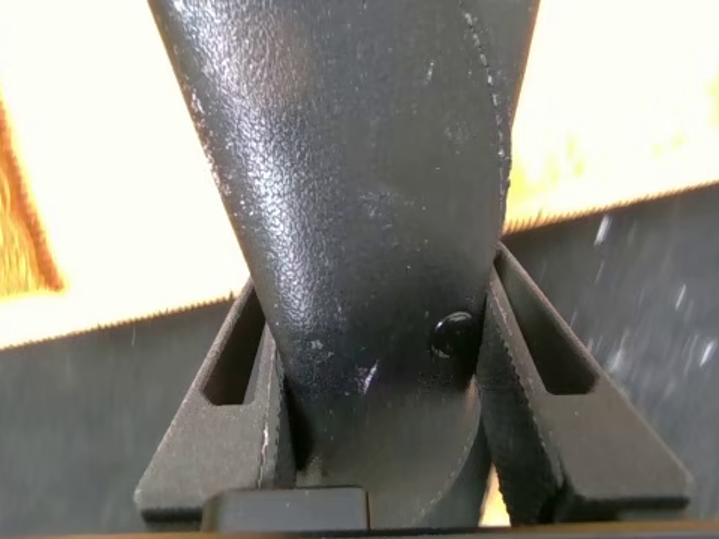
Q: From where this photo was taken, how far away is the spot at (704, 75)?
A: Relative to the camera, the spot at (704, 75) sits at a depth of 0.258 m.
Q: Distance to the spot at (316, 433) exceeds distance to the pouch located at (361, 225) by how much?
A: The spot at (316, 433) sits deeper in the scene than the pouch located at (361, 225), by 0.020 m.
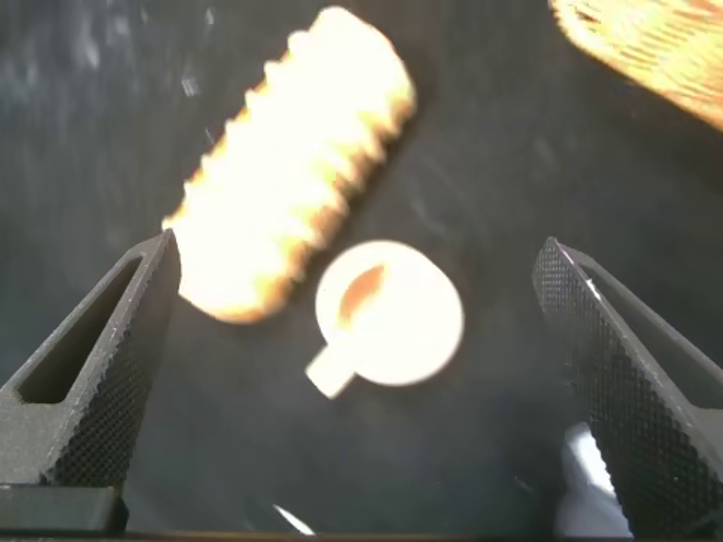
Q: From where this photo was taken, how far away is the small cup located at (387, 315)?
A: Relative to the camera, the small cup located at (387, 315) sits at a depth of 0.228 m.
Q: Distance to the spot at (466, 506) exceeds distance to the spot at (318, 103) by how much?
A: The spot at (466, 506) sits deeper in the scene than the spot at (318, 103), by 0.033 m.
